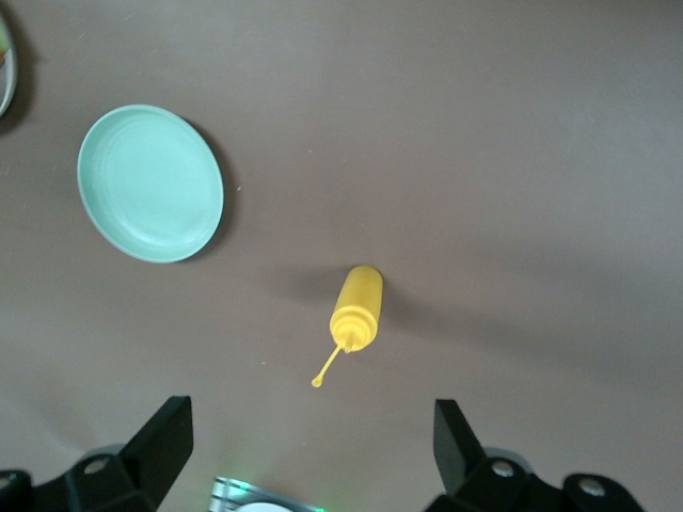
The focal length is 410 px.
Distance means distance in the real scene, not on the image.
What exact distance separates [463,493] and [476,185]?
0.434 meters

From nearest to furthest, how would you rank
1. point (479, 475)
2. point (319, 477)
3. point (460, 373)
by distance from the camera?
1. point (479, 475)
2. point (460, 373)
3. point (319, 477)

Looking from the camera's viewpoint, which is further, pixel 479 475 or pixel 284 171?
pixel 284 171

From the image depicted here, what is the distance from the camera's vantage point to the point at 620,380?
531 millimetres

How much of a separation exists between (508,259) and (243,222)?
339mm

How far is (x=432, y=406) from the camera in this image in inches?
23.05

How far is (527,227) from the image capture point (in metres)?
0.491

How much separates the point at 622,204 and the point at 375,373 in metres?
0.374

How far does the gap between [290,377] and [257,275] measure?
0.531 ft

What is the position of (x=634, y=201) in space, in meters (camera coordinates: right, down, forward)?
(0.329, -0.065, 0.464)

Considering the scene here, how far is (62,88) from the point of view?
524 mm

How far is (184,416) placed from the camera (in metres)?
0.143

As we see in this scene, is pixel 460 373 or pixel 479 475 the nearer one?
pixel 479 475

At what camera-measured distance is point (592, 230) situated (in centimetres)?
48.1

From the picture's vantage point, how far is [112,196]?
0.552 m

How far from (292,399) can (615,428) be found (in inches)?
17.69

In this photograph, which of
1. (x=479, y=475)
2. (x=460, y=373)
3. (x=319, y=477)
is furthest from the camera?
(x=319, y=477)

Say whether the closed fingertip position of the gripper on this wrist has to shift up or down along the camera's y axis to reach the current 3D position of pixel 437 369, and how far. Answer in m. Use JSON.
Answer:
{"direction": "down", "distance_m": 0.094}

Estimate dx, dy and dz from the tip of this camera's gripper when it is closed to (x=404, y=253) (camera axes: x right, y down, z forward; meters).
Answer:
(0.088, -0.065, 0.360)

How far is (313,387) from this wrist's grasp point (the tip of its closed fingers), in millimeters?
464

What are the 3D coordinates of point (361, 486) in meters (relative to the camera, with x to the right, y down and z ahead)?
(0.027, 0.364, 0.651)

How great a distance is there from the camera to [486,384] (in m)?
0.562

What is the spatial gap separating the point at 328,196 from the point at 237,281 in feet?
0.579

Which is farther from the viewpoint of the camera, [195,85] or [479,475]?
[195,85]

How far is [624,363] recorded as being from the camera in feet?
1.718

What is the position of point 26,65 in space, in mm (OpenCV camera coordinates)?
(-406, -245, 523)

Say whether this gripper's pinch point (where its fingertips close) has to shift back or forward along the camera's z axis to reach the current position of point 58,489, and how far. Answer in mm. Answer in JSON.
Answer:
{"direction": "back", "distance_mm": 63}
